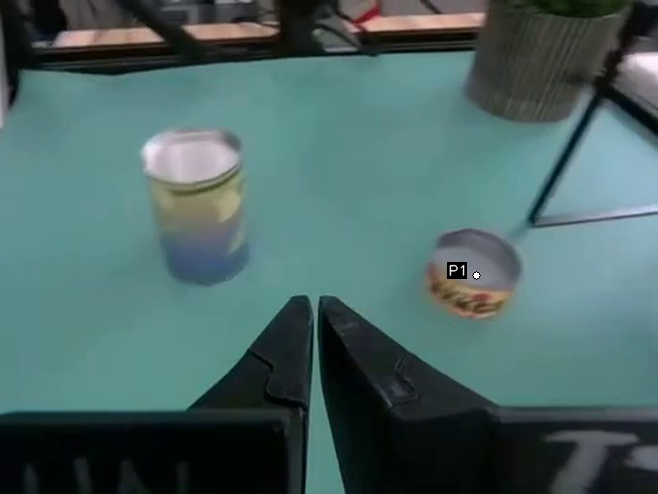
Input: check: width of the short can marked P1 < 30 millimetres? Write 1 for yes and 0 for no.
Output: 0
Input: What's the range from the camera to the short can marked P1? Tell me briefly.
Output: 311 millimetres, roughly.
